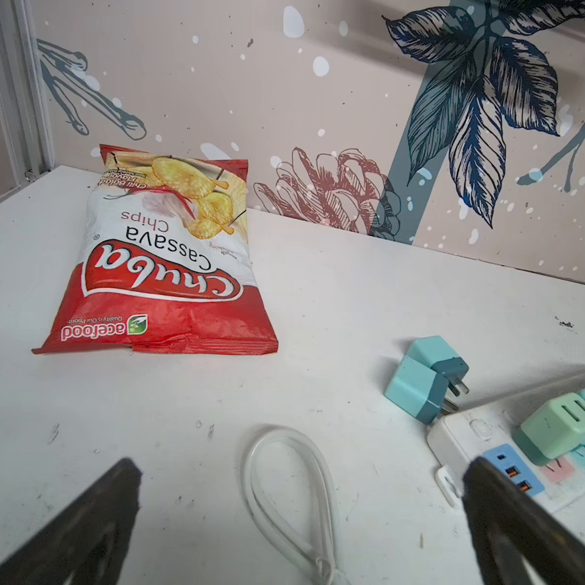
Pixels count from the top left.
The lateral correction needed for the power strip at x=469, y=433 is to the right.
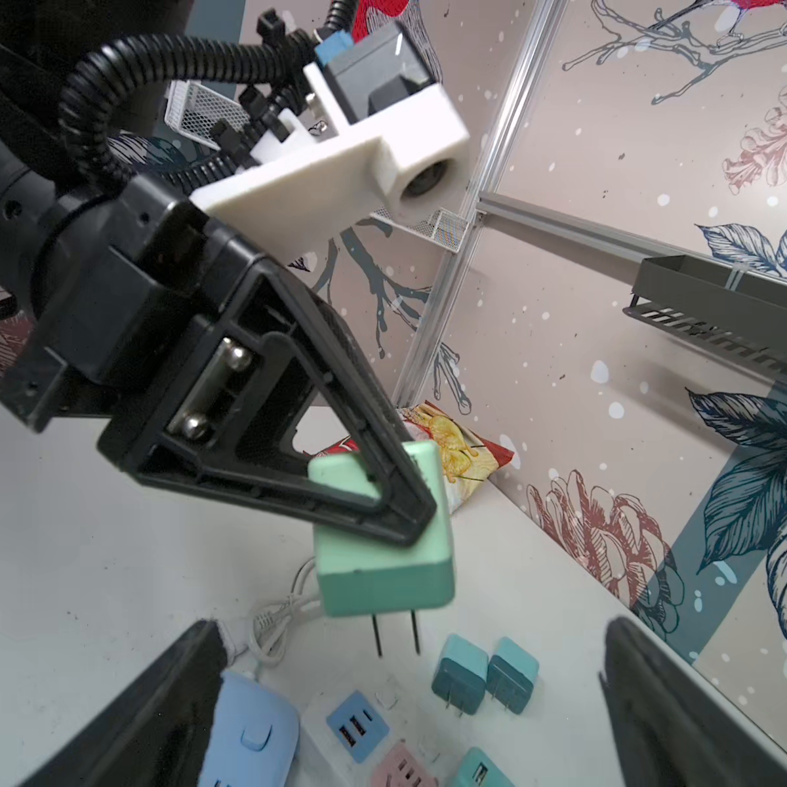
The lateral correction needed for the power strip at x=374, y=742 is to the left.
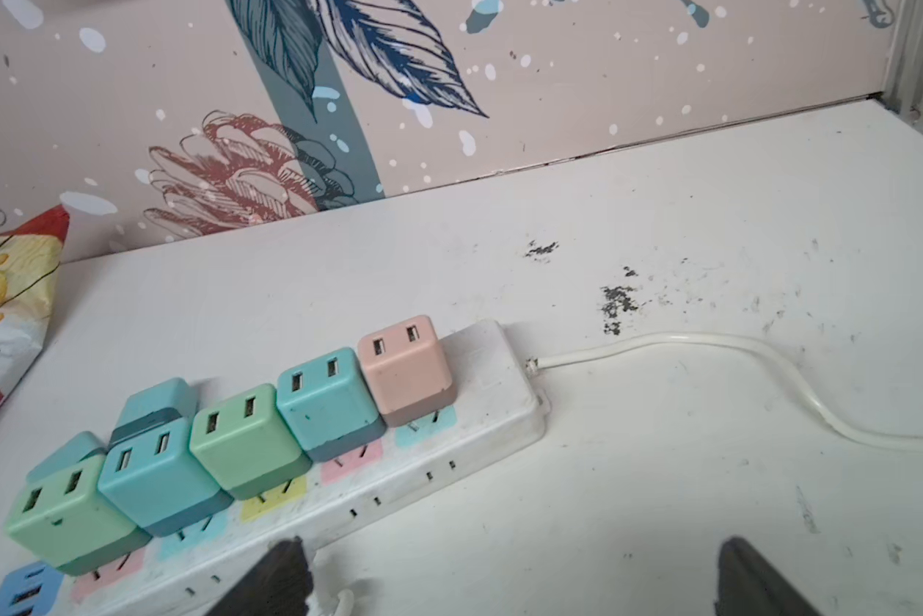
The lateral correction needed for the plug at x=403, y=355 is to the left.
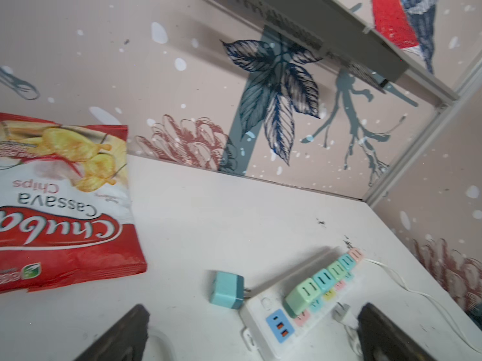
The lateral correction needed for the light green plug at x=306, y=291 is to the right.
